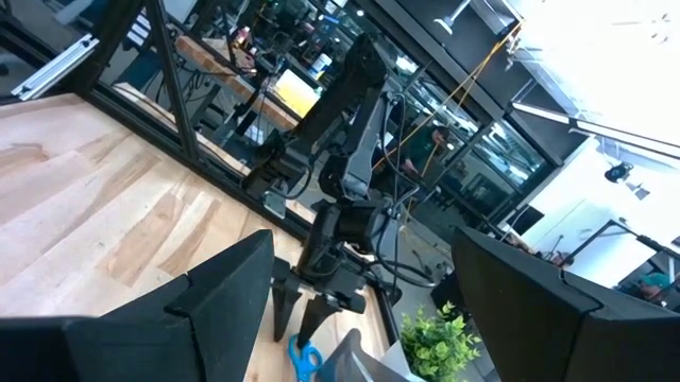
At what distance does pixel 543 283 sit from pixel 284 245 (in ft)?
2.129

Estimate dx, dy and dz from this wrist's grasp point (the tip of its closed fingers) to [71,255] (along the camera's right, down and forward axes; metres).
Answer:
(-0.294, 0.052, 0.255)

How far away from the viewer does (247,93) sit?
5.382 ft

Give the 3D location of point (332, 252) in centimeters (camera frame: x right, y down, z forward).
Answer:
(-0.9, 9.1, 49.8)

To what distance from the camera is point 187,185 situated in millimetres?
623

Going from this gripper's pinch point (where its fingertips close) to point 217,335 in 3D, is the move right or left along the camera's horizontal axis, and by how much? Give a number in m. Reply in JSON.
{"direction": "left", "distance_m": 0.034}

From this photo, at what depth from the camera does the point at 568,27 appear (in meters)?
3.487

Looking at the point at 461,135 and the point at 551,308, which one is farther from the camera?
the point at 461,135

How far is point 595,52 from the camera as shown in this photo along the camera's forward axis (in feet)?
11.312

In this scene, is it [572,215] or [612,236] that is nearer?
[612,236]

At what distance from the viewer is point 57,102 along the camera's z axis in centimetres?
55.0

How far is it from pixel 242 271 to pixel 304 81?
1884 mm

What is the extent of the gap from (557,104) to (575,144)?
0.565 meters

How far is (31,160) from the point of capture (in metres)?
0.424

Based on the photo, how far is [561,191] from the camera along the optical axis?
4130 mm

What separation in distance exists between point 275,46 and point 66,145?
4.519 ft

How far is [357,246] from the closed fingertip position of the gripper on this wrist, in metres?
0.377

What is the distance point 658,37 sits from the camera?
9.507 feet

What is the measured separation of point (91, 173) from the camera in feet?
1.568

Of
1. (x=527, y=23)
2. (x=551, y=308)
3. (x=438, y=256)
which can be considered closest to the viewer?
(x=551, y=308)

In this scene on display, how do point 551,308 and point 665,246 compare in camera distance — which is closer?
point 551,308

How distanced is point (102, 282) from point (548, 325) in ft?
1.391

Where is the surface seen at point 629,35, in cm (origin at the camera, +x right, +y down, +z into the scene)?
(261.8, -137.8, 307.1)

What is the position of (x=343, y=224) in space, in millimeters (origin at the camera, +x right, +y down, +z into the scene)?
(8, 51, 496)

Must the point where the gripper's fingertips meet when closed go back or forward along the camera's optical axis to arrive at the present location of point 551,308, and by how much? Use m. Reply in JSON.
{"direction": "back", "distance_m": 0.045}

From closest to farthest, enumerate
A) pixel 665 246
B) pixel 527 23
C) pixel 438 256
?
pixel 665 246 < pixel 527 23 < pixel 438 256

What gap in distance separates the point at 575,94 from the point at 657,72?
96.8 centimetres
